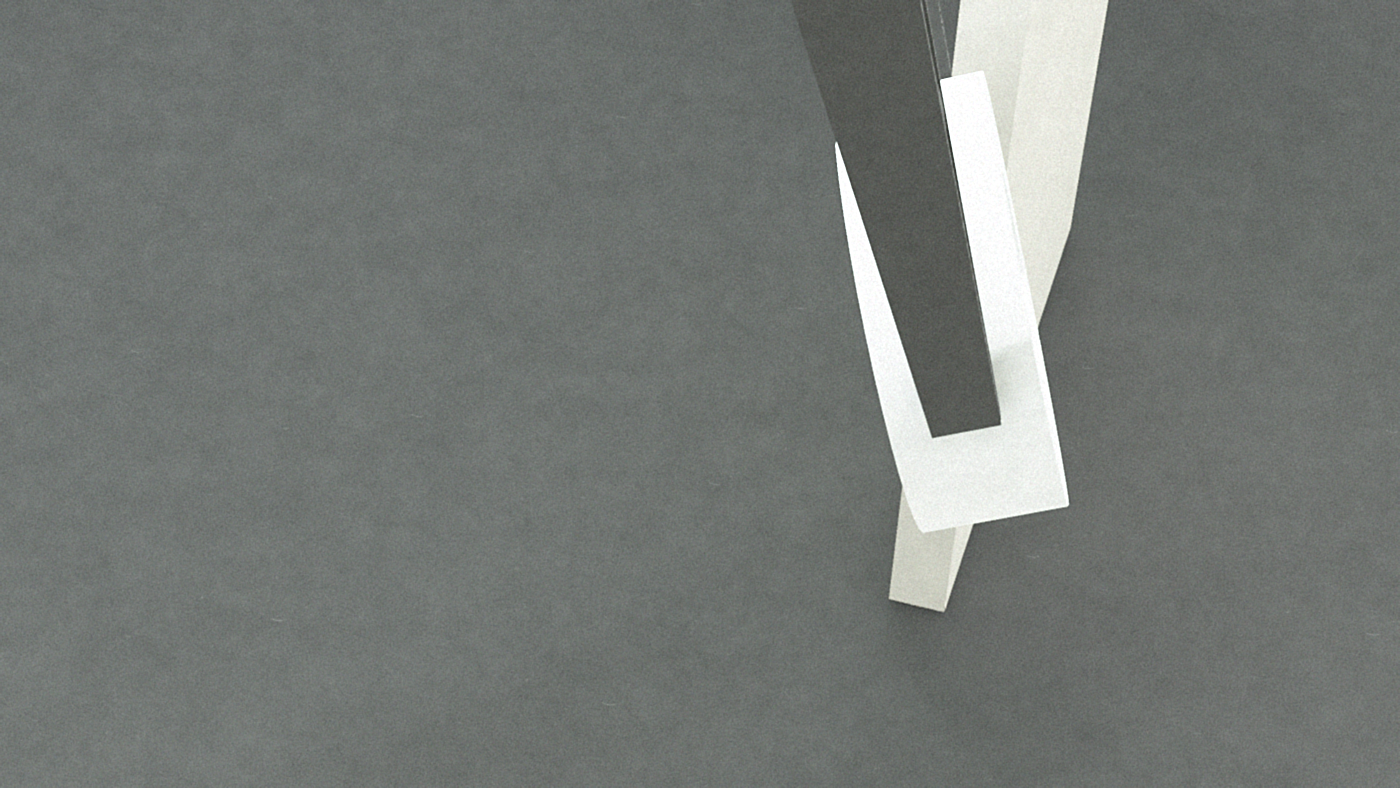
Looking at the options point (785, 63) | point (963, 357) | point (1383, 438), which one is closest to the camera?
point (963, 357)

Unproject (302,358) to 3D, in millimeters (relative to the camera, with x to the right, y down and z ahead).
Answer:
(-362, -32, 1984)

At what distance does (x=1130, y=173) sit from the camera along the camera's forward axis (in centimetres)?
228.8

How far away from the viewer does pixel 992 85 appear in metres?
1.46

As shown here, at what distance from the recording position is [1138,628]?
5.710ft

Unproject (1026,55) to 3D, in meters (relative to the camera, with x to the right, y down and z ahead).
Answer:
(0.218, -0.226, 1.456)

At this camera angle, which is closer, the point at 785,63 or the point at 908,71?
the point at 908,71

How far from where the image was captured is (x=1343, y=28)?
2561 mm

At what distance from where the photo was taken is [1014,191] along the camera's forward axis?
157.2 centimetres

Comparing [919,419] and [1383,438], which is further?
[1383,438]

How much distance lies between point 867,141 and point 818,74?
0.034 ft

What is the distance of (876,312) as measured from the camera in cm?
25.9

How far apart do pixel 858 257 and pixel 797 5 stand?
0.05 m

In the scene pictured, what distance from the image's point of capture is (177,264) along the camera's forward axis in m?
2.10

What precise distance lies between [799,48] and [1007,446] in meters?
2.25

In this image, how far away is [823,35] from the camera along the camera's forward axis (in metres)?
0.22

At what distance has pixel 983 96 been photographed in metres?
0.27

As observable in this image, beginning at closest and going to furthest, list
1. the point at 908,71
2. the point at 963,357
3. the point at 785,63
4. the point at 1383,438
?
the point at 908,71
the point at 963,357
the point at 1383,438
the point at 785,63

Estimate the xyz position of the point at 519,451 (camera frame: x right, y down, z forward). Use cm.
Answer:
(-15.6, 5.0, 188.9)

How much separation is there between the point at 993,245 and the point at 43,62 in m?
2.29

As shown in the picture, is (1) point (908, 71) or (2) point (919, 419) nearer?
(1) point (908, 71)

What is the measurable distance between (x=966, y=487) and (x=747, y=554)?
1.53 metres

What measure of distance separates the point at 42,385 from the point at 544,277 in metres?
0.47
